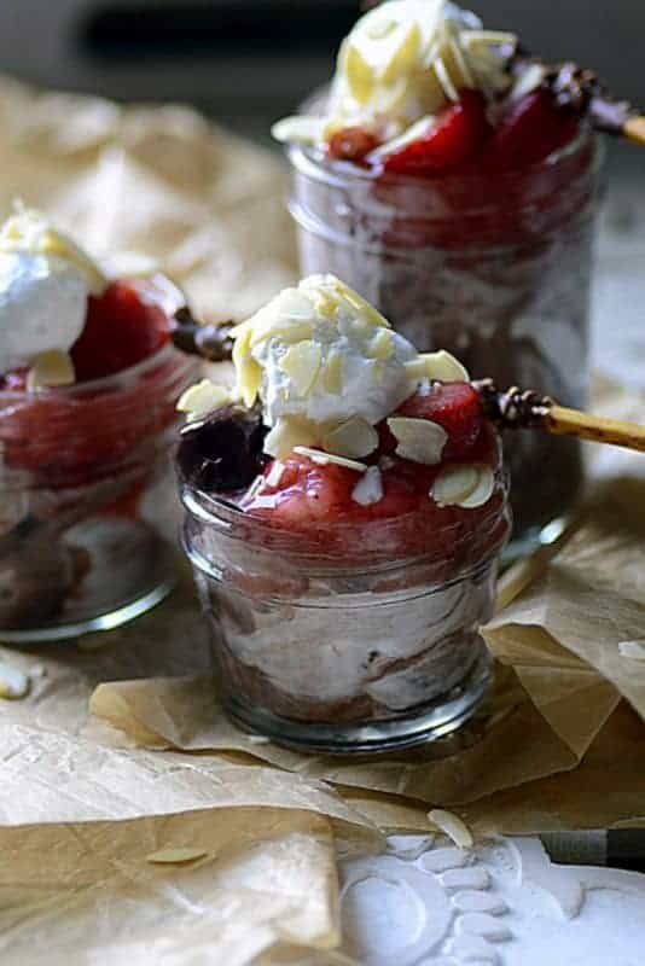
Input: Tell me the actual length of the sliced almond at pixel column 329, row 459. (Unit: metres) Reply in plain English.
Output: At full length, the sliced almond at pixel column 329, row 459 measures close to 0.016 m.
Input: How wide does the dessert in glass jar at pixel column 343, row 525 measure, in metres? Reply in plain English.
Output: The dessert in glass jar at pixel column 343, row 525 has a width of 0.070 m.
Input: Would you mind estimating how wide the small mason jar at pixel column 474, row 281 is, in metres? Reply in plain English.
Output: The estimated width of the small mason jar at pixel column 474, row 281 is 0.062 m.
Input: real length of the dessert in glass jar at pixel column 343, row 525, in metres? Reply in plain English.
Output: The longest measurement of the dessert in glass jar at pixel column 343, row 525 is around 0.103 m.
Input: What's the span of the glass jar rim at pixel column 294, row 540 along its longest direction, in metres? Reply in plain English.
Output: The physical length of the glass jar rim at pixel column 294, row 540 comes to roughly 0.069 m.
